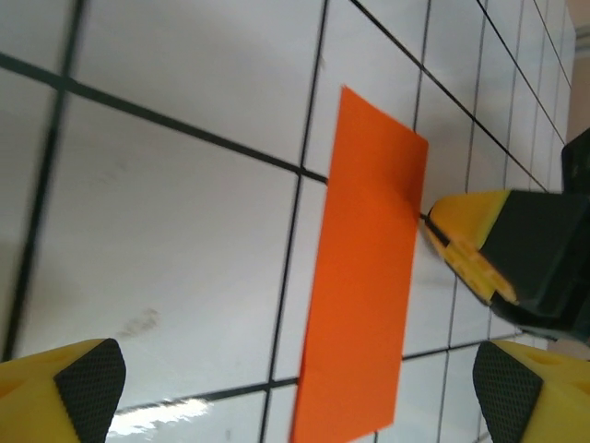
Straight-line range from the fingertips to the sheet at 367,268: 13.0 centimeters.
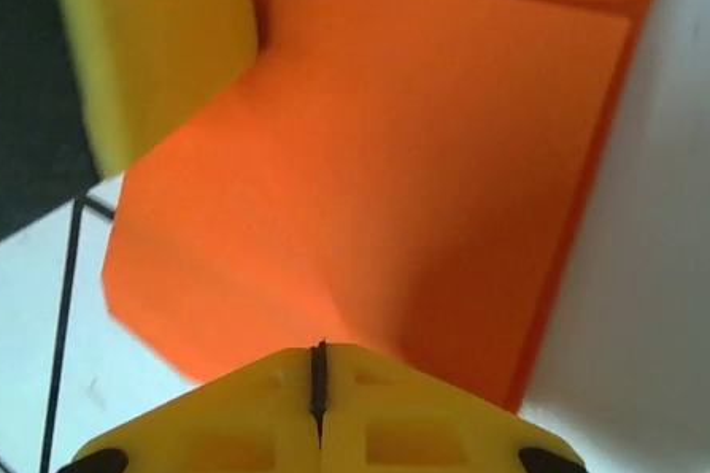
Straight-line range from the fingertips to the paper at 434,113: 4.6 centimeters.
